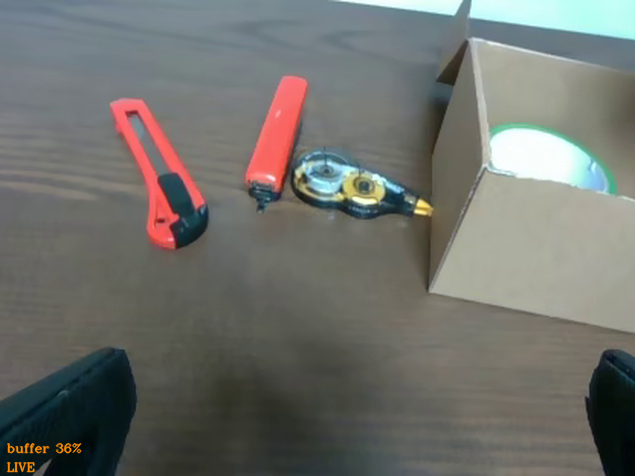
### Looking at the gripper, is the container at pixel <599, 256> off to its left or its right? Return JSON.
{"value": "right"}

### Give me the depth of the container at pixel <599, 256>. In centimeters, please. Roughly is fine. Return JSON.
{"value_cm": 25}

